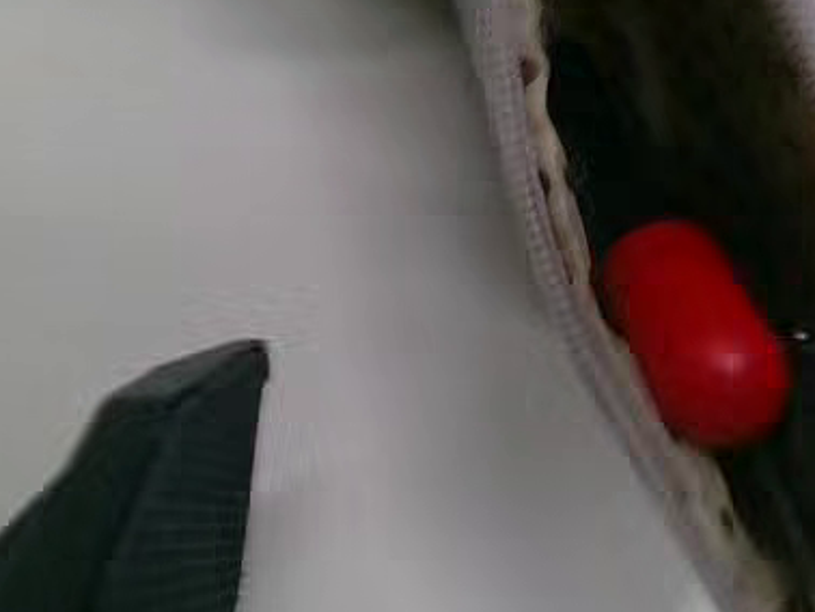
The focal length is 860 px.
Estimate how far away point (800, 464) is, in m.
0.098
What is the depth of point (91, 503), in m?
0.064
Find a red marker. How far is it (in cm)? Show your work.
Pixel: (695, 330)
Opposite edges: (645, 224), (751, 441)
Size in pixels = √((751 - 645)² + (441 - 224)²) = 242 px
True size ≈ 2.9 cm
Distance from the camera = focal length × true size / size in pixels = 860 × 2.9 / 242 = 10.3 cm
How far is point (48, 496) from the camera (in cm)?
6.4
